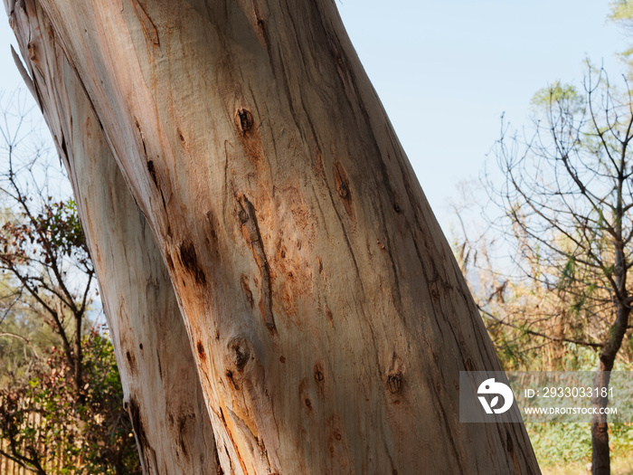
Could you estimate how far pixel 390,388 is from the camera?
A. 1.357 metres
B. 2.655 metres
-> A.
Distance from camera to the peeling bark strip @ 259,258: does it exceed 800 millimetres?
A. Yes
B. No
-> A.
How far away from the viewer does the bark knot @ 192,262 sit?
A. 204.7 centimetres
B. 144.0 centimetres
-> B.
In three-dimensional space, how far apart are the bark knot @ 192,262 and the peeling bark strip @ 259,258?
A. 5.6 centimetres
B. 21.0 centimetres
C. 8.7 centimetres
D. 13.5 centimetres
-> D.
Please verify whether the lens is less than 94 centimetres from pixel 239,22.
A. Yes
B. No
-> B.
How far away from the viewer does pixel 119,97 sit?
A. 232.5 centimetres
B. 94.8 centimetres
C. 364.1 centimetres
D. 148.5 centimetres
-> D.
